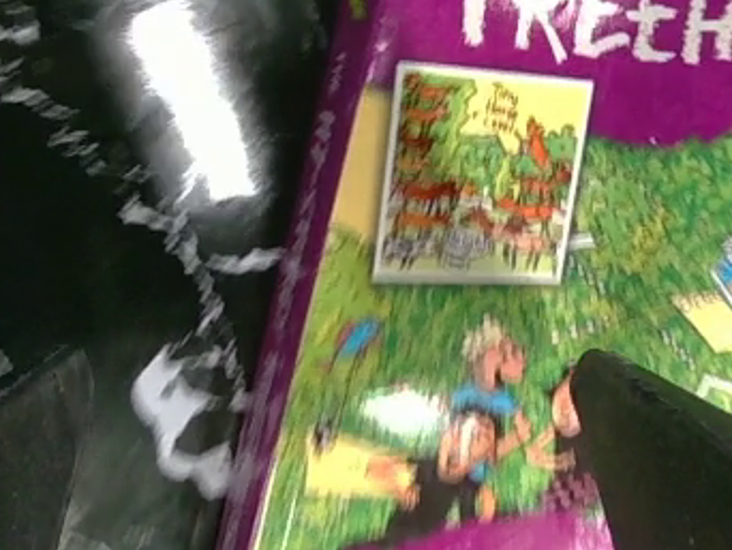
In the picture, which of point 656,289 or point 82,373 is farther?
point 656,289

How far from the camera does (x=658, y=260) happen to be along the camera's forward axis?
0.165m

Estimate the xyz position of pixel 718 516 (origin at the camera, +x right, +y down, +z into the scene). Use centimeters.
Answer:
(4.0, 2.8, 9.6)

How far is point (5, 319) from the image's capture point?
0.154 m

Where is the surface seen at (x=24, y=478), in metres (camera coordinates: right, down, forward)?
(-0.047, 0.028, 0.114)

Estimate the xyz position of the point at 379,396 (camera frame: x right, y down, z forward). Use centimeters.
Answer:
(0.3, 2.3, 15.7)

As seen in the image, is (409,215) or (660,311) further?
(660,311)

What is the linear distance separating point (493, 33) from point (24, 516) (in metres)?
0.105

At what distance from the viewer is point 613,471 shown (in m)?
0.131

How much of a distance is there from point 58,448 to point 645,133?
11.7 centimetres

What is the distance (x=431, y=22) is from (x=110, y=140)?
2.41 inches

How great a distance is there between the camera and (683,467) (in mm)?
105

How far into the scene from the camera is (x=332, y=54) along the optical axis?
155mm

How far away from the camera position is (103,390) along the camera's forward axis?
0.165 metres

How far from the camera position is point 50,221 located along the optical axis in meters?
0.151

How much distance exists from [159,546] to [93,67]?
10.2 cm

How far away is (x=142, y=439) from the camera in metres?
0.171

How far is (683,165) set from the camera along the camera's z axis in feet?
0.528

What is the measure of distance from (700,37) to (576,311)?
56mm

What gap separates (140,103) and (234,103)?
0.057 ft

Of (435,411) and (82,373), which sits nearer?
(82,373)
